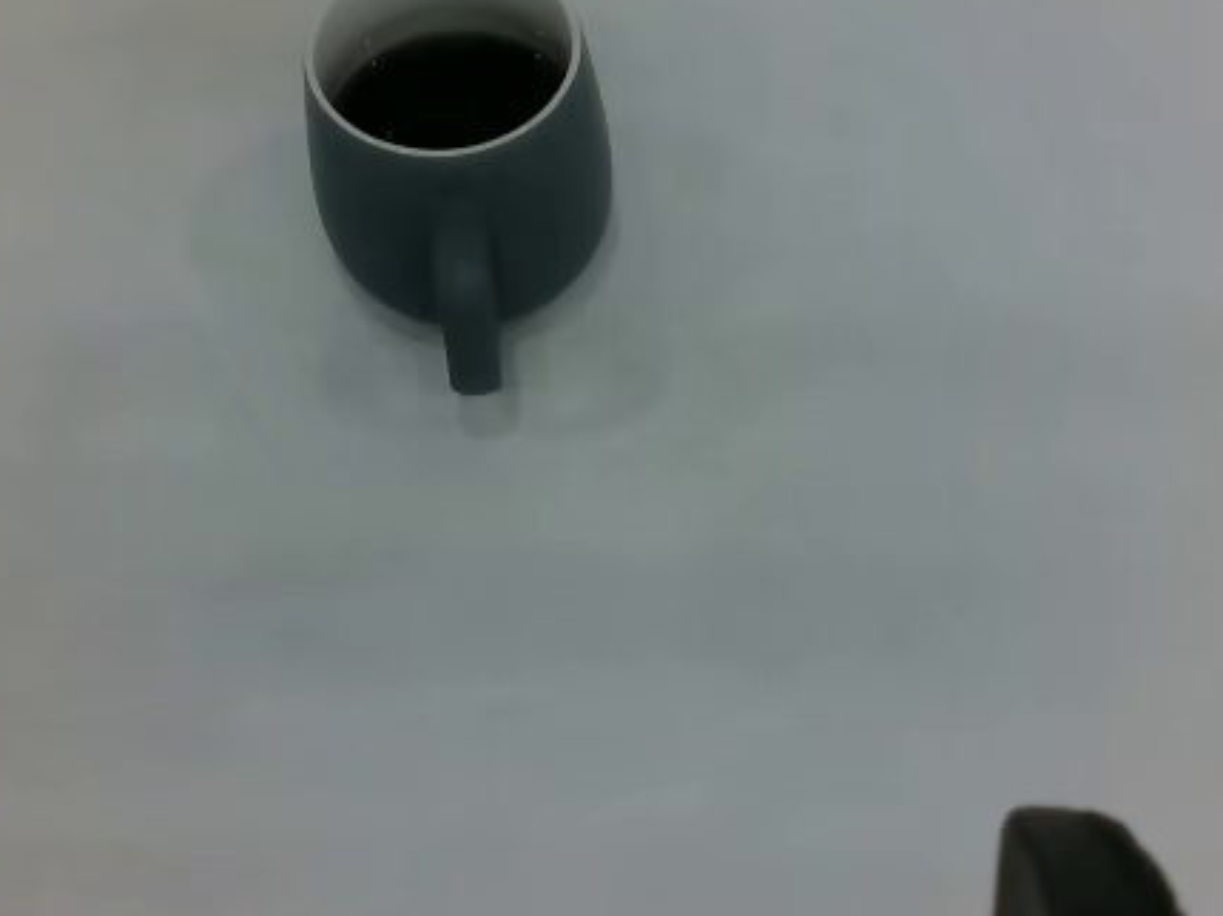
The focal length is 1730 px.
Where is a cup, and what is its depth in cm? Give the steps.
Location: (470, 217)
Opposite edges: (318, 192), (608, 150)
Span in pixels = sqrt((608 - 318)**2 + (192 - 150)**2) = 293 px
Real span ~ 8.9 cm
Depth = focal length * real span / span in pixels = 1730 * 8.9 / 293 = 52.5 cm
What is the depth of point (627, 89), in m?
0.598
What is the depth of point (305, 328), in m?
0.553
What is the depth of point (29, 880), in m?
0.469
